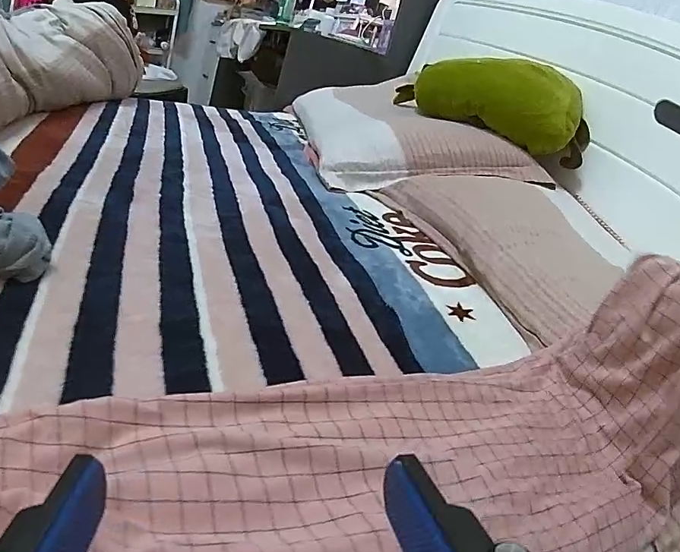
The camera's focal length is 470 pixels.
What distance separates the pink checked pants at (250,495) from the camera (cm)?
21.7 cm

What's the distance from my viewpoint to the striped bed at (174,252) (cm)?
44.8 cm

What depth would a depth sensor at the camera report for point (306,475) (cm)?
24.2 cm

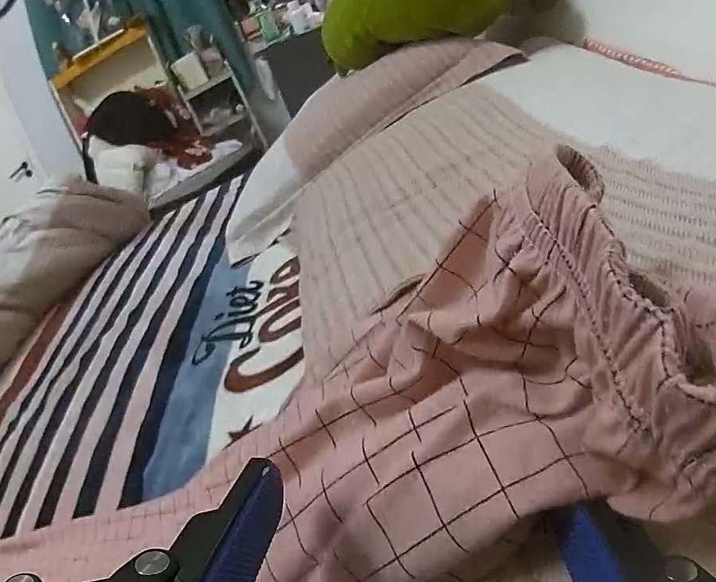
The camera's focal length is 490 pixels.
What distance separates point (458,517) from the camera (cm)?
10.0 cm

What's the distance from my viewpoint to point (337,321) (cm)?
31.5 cm

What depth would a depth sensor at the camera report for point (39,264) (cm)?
89.5 cm

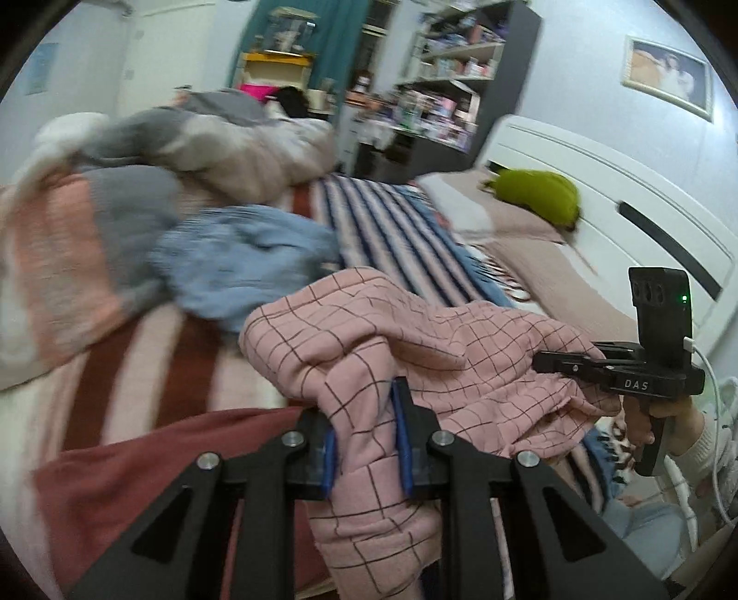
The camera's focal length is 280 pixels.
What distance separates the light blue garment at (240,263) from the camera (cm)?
36.1 cm

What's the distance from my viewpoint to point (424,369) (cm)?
16.8 cm

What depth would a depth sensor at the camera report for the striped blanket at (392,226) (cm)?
82.9 cm

